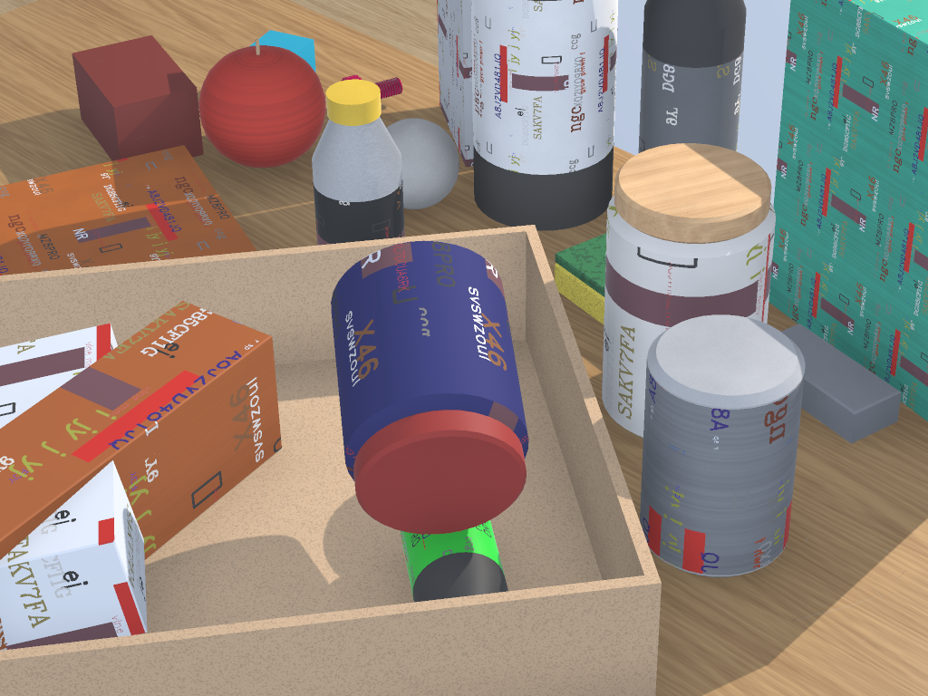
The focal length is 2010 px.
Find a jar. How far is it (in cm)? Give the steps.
Pixel: (429, 388)
Endpoints: (402, 243), (450, 532)
Size in pixels = √((450 − 402)² + (532 − 243)²) = 293 px
True size ≈ 13.8 cm
Depth = focal length × true size / size in pixels = 2010 × 13.8 / 293 = 94.7 cm
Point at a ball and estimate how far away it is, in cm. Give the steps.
Pixel: (425, 161)
Endpoints: (417, 119), (435, 203)
Size in pixels = √((435 − 417)² + (203 − 119)²) = 86 px
True size ≈ 5.3 cm
Depth = focal length × true size / size in pixels = 2010 × 5.3 / 86 = 123.9 cm
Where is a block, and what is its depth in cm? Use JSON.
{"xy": [137, 99], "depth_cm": 129.3}
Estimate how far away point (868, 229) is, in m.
1.073
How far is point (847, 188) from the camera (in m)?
1.077
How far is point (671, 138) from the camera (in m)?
1.204
